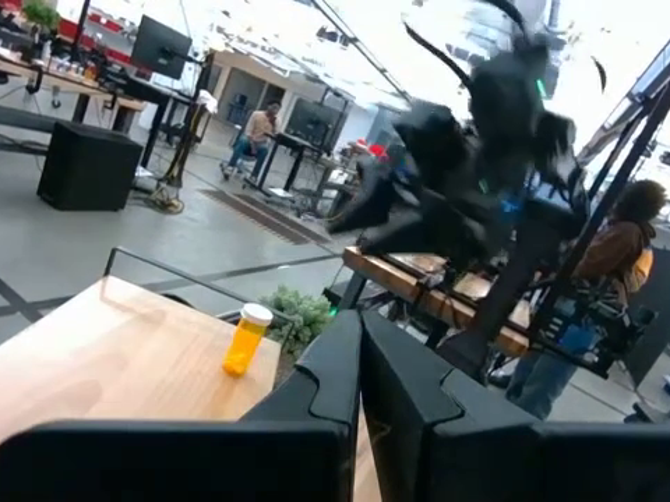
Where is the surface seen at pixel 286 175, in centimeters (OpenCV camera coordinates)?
(-60.6, -94.9, 565.1)

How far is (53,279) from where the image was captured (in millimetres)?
2240

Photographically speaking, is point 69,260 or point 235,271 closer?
point 69,260

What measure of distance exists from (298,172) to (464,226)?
5323 mm

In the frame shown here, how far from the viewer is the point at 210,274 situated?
10.115 ft

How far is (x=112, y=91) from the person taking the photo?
11.094 feet

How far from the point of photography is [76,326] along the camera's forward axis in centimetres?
36.6

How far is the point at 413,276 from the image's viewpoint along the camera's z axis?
1.816m

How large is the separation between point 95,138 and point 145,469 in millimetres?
3440

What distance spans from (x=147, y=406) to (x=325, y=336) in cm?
28.4

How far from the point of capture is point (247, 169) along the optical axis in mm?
5600

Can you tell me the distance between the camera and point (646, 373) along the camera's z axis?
4252 mm

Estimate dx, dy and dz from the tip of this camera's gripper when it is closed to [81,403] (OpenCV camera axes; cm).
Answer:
(-17.7, 8.2, 18.5)

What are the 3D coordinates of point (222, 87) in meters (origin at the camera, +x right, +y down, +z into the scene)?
(-1.355, -1.972, 5.411)

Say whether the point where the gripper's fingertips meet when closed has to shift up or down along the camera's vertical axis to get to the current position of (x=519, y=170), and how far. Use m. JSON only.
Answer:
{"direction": "up", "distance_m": 0.086}

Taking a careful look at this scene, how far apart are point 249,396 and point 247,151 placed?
5417 millimetres

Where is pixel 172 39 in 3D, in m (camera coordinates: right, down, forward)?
(-1.393, -1.808, 3.826)

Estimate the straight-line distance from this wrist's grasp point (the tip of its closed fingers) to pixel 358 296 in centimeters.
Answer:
190.1

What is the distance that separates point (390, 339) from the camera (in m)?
0.085

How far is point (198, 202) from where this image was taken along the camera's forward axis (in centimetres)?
451.6

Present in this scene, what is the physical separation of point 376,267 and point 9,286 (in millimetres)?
1691

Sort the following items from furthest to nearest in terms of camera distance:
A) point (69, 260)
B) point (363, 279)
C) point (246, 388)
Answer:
point (69, 260)
point (363, 279)
point (246, 388)

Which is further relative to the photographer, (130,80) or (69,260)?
(130,80)

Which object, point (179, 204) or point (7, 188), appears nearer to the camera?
point (7, 188)

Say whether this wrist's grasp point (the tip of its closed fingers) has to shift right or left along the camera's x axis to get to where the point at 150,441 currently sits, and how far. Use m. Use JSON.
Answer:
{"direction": "left", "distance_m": 0.021}

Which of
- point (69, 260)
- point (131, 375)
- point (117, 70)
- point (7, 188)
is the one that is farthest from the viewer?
point (117, 70)

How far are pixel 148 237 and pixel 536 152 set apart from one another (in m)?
3.213
